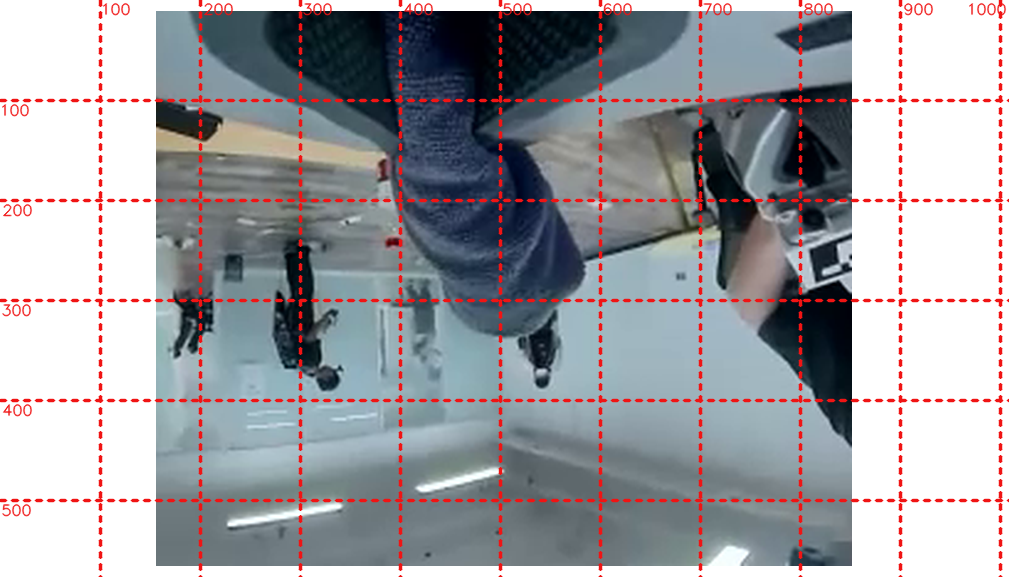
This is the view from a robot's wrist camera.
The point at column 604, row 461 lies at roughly 505 cm from the camera.
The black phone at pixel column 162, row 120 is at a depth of 47 cm.
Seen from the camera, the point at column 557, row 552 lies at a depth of 388 cm.
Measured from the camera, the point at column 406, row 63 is 9 cm away.
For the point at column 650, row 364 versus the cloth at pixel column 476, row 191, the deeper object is the point at column 650, row 364.
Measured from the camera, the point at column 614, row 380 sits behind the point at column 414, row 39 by 492 cm.
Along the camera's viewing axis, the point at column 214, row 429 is 361 cm out.
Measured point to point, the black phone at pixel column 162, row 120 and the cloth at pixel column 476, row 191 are 74 cm apart.
